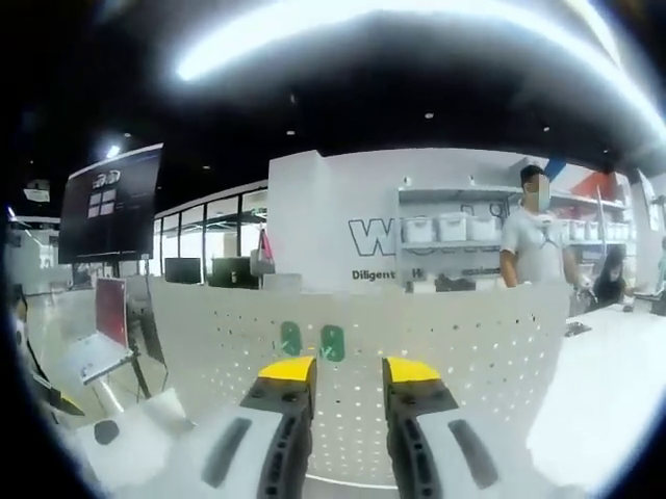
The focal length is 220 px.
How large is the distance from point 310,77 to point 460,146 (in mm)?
2124

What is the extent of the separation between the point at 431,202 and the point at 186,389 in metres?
2.698

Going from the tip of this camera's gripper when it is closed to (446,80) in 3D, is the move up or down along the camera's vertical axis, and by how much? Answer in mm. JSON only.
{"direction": "up", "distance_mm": 1716}

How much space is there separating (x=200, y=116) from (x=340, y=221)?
2.256m

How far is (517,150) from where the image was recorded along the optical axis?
2.185m

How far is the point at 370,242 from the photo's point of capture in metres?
2.738

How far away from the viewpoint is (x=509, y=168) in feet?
7.335

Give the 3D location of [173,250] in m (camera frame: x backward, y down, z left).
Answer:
(-4.399, -0.153, 4.481)

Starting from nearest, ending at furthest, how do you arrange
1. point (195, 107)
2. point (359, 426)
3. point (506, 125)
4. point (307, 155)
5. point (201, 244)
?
point (359, 426)
point (195, 107)
point (506, 125)
point (307, 155)
point (201, 244)

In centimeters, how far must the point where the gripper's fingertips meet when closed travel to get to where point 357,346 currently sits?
10.4

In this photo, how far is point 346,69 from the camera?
143.2 cm

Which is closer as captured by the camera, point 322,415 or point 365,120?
point 322,415

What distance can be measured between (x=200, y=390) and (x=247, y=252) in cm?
383.7

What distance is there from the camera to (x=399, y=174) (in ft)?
8.677

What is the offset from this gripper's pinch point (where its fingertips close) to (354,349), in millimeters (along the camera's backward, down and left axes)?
(-96, 47, 3)

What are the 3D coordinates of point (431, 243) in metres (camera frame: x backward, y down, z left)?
(-1.987, -0.115, -0.803)

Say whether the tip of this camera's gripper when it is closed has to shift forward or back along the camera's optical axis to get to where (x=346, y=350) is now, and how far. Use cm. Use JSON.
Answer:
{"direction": "forward", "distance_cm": 9.8}

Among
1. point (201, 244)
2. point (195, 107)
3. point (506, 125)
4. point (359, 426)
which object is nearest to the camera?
point (359, 426)

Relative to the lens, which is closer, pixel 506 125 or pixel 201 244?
pixel 506 125

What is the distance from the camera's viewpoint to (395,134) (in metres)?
2.430

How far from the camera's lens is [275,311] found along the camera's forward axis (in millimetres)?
245

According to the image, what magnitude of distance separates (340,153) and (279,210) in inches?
46.45

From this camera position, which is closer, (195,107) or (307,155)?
(195,107)

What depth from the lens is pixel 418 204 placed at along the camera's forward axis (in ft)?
8.184

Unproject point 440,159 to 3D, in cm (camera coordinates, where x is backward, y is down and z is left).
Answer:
(-249.9, -126.0, -122.7)

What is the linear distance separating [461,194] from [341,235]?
154.9 cm

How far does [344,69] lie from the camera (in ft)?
4.698
